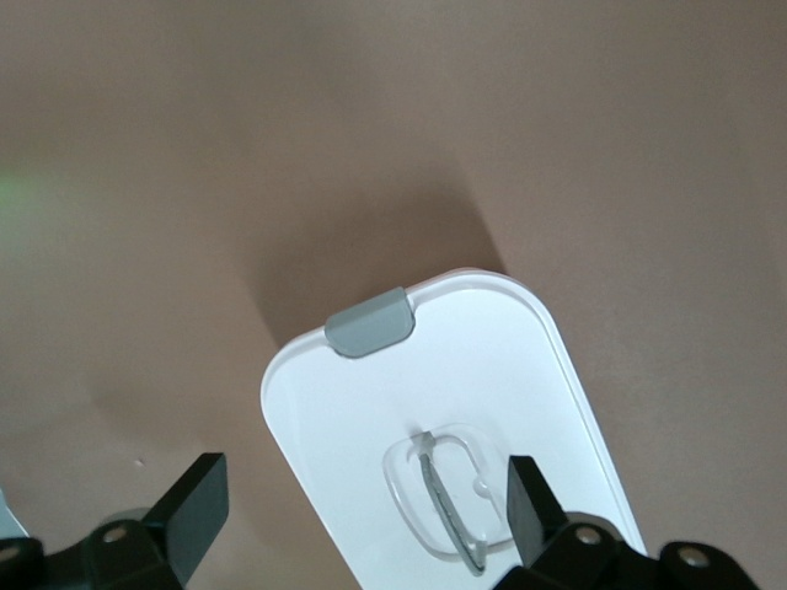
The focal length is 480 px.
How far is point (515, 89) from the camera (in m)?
0.427
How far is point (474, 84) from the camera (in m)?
0.430
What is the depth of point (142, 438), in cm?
58.6
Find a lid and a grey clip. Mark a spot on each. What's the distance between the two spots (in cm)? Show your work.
Lid: pixel (397, 430), depth ~ 36.3 cm
Grey clip: pixel (378, 322), depth ~ 33.3 cm
Gap across the image ~ 8.5 cm
Depth gap = 36.3 - 33.3 = 3.0 cm
Straight-line distance = sqrt(gap across the image**2 + depth gap**2) = sqrt(8.5**2 + 3.0**2) = 9.0 cm
